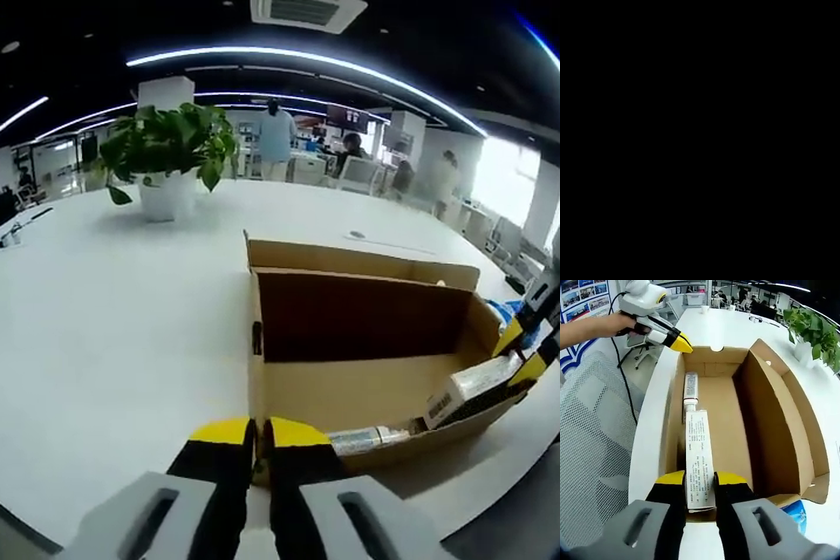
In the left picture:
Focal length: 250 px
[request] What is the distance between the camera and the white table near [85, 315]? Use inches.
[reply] About 10.1in from the camera.
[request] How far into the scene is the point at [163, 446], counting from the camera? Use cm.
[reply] Depth: 15.1cm.
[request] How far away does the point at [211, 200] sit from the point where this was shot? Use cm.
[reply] 72.3cm or so.
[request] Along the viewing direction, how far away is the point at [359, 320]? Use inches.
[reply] 9.2in.
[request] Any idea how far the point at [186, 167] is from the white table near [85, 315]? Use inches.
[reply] The distance is about 14.4in.
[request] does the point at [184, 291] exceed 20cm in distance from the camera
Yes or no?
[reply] Yes
